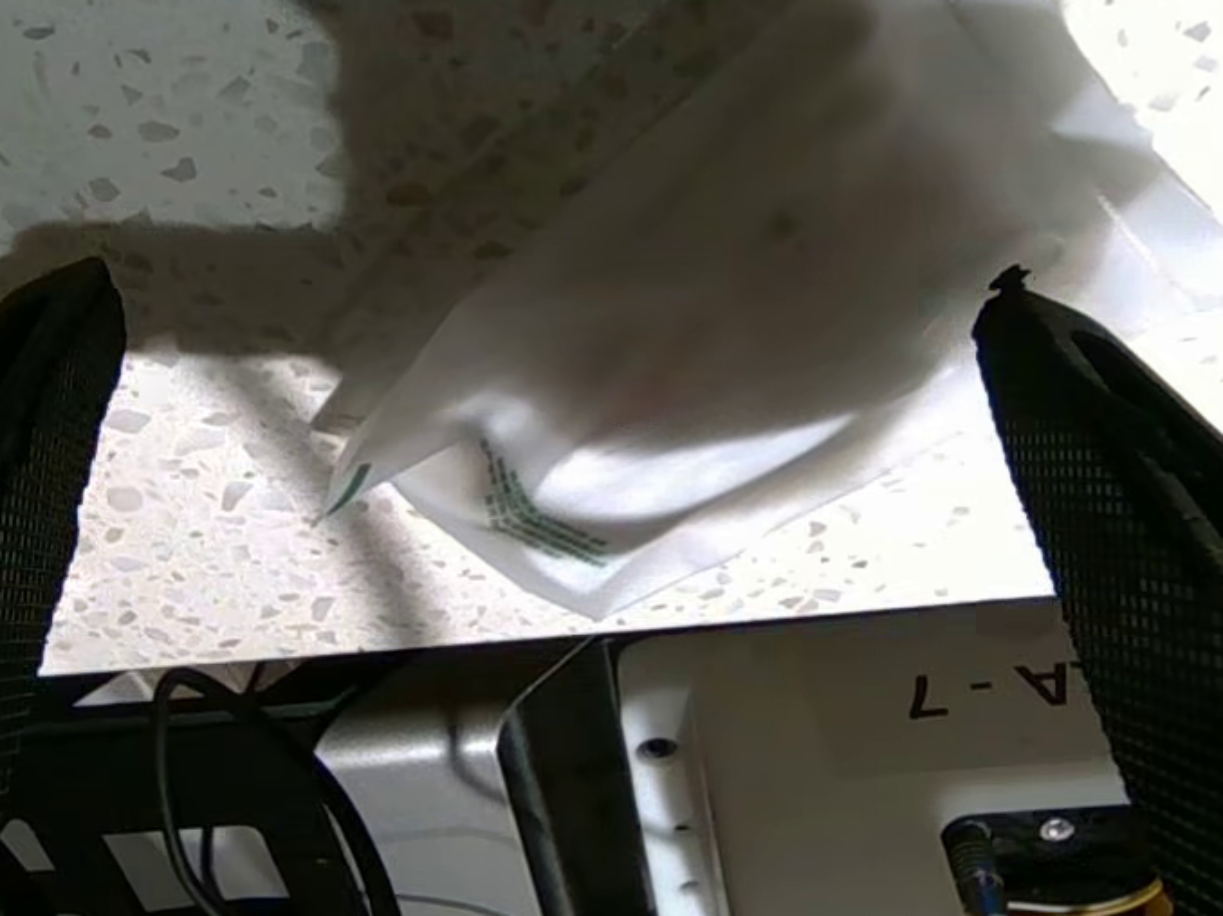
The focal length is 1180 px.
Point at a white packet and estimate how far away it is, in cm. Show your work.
Location: (693, 366)
Opposite edges: (509, 577), (1088, 68)
Size in pixels = sqrt((1088 - 509)**2 + (577 - 68)**2) = 771 px
Real size ~ 10.0 cm
Depth = focal length * real size / size in pixels = 1180 * 10.0 / 771 = 15.3 cm
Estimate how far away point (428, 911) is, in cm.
34.9
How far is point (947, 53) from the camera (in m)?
0.11
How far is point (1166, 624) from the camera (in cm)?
9.2
